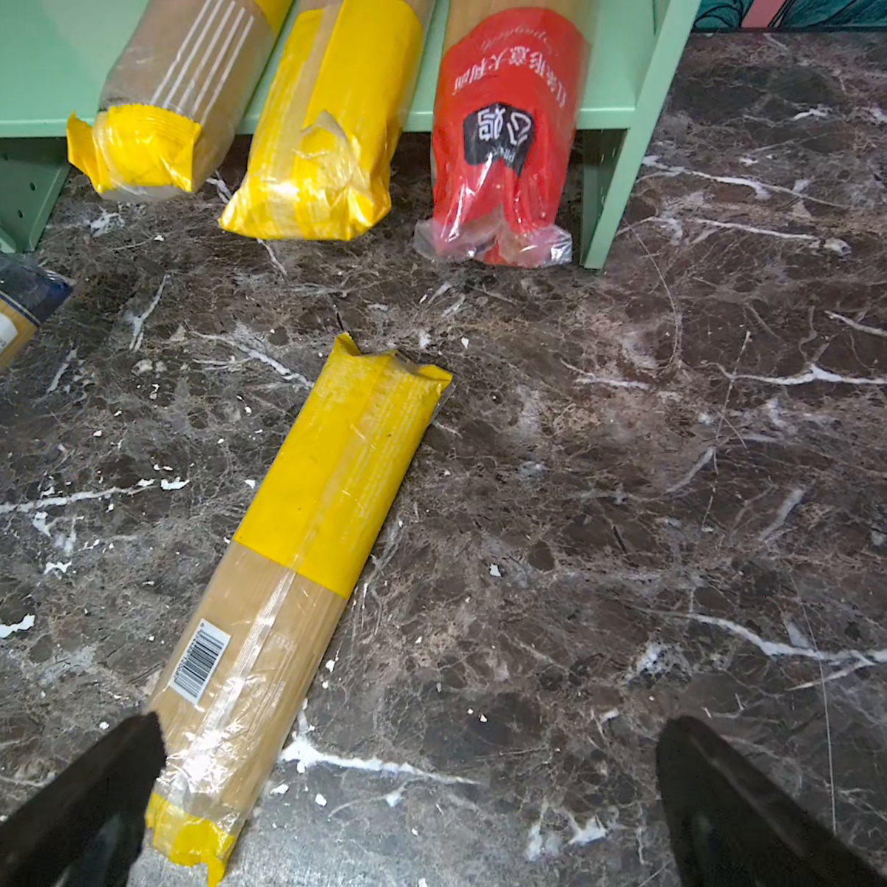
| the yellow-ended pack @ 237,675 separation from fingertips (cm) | 22.0 |
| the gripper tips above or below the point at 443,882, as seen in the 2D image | above |
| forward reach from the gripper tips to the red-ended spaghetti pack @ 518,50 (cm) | 20.4 |
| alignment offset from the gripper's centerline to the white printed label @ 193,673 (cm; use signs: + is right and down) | (-12.0, 14.5) |
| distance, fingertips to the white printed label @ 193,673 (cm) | 23.7 |
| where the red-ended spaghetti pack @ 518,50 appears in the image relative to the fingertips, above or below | above |
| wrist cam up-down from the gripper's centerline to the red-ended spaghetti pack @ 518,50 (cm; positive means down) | -13.8 |
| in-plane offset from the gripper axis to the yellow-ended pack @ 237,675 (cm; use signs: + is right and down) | (-9.3, 14.3) |
